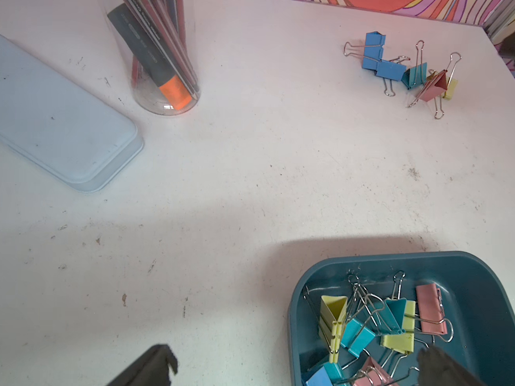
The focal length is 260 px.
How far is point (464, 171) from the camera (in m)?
0.441
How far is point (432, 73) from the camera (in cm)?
52.3
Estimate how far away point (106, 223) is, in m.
0.275
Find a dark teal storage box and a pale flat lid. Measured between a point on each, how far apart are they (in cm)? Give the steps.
Dark teal storage box: at (485, 268), depth: about 29.3 cm
Pale flat lid: at (24, 108), depth: about 26.8 cm
Gap across the image: about 51.3 cm
Depth gap = 29.3 - 26.8 = 2.5 cm
Straight-line distance = sqrt(gap across the image^2 + depth gap^2) = sqrt(51.3^2 + 2.5^2) = 51.4 cm
